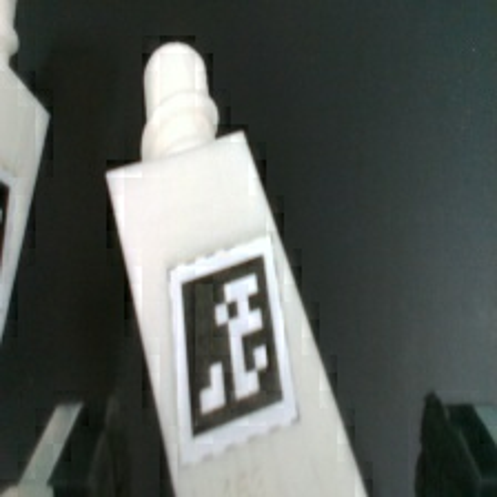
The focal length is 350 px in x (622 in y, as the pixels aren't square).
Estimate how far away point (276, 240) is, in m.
0.08
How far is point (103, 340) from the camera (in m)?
0.11
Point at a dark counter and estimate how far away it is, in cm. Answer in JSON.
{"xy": [389, 112], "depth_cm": 13.9}
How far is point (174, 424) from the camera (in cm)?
7.3
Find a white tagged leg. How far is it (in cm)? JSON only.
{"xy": [222, 267], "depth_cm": 8.2}
